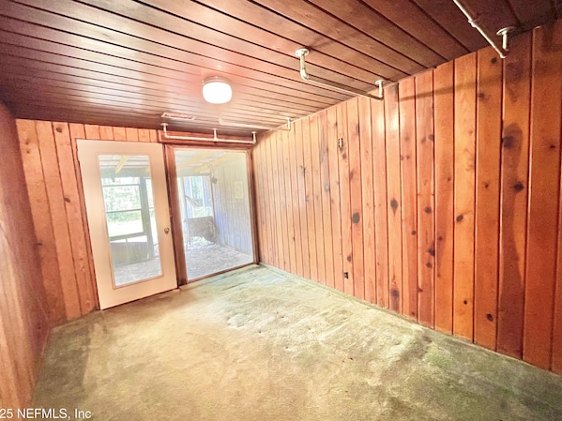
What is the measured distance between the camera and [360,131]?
2459 millimetres

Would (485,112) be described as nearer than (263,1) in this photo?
No

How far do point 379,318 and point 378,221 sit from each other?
0.93m

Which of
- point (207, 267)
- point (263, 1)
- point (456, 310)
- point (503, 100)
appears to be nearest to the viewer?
point (263, 1)

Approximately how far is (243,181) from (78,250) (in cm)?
300

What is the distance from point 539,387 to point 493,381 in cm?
22

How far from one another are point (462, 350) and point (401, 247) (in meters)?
0.86

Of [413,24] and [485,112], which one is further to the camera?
[485,112]

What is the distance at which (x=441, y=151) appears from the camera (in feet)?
6.35

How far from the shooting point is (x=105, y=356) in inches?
77.8

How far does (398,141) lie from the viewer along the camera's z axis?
2.18 meters

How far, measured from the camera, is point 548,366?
1600 millimetres

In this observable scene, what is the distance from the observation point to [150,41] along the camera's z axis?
1.29 meters

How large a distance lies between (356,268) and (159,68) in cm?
253

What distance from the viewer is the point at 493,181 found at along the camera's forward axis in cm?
172

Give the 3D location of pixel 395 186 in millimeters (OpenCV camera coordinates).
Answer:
(1051, -224, 2256)

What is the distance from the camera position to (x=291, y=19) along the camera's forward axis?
47.6 inches

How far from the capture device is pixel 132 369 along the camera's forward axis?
1.81m

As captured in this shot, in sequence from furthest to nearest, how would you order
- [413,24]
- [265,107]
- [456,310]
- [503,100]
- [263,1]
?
[265,107]
[456,310]
[503,100]
[413,24]
[263,1]

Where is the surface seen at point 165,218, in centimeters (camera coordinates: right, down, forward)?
(-156, 10, 323)

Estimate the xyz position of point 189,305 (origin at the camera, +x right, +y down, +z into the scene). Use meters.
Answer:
(-1.10, 1.13, 2.85)

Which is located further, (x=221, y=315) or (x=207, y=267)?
(x=207, y=267)

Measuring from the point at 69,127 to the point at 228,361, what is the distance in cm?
289
